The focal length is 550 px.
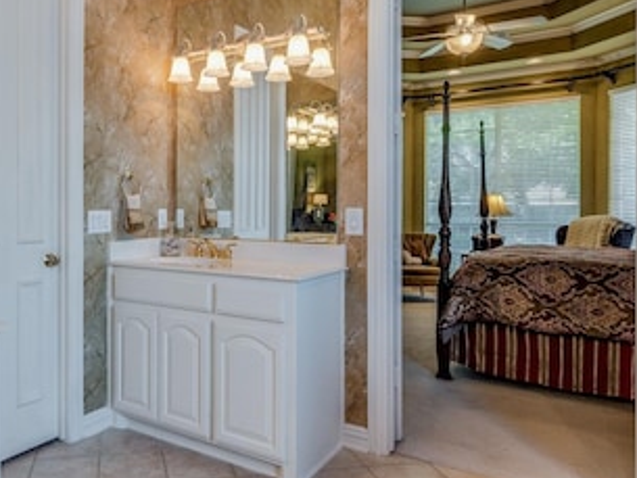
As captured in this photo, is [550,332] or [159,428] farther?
[550,332]

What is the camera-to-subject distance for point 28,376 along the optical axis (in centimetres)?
231

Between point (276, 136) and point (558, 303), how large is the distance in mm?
2094

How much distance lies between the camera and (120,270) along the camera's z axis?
8.62 ft

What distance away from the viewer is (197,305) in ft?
7.96

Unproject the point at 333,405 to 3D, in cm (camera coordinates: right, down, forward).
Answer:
(3, 76, 266)

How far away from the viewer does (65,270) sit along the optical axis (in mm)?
2437

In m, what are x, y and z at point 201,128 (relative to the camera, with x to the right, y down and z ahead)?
(-0.68, -0.64, 3.03)

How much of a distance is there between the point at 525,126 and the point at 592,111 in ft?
2.22

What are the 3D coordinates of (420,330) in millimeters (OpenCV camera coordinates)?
(886, 866, 5715)

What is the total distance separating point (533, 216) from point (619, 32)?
85.5 inches

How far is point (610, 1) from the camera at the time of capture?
19.1 feet

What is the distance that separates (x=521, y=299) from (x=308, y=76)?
210 centimetres

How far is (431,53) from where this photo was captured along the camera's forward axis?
21.9 feet

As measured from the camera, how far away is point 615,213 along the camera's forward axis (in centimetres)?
685

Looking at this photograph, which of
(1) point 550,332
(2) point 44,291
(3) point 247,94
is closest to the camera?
(2) point 44,291

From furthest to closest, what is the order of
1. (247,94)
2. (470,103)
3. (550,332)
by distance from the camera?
(470,103), (550,332), (247,94)

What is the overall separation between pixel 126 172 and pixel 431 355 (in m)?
3.00

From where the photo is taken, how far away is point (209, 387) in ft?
7.95

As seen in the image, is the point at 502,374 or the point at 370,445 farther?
the point at 502,374

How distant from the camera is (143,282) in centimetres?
256

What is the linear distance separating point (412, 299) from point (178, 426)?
529 cm
